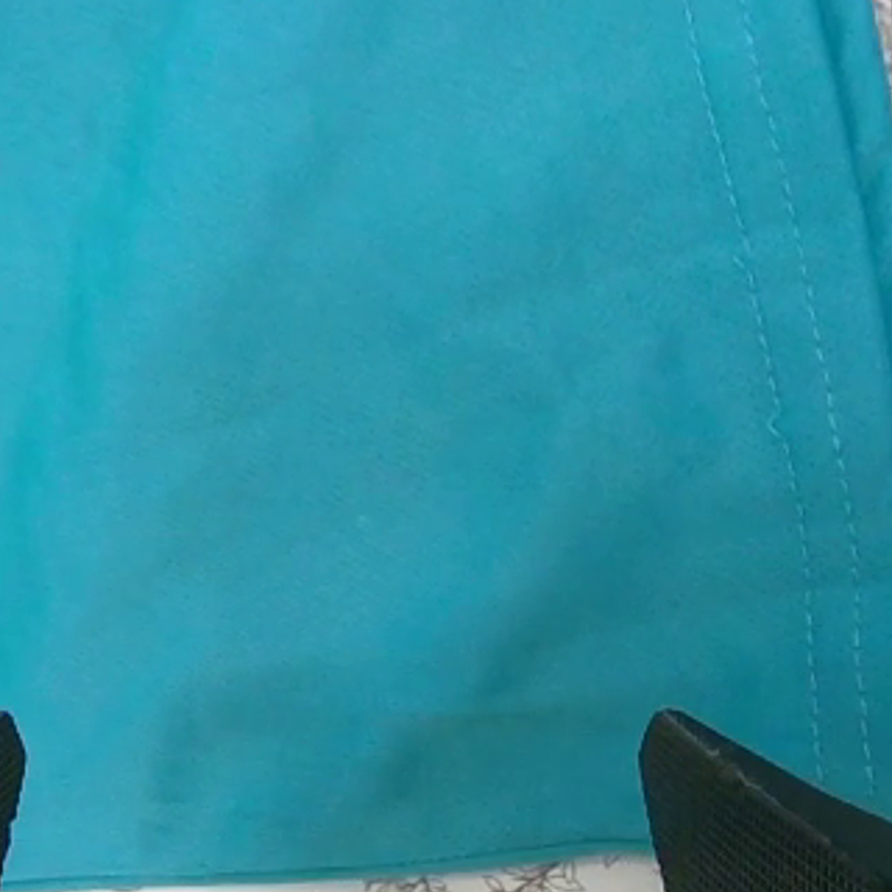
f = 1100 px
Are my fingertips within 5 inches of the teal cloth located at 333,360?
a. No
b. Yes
b.
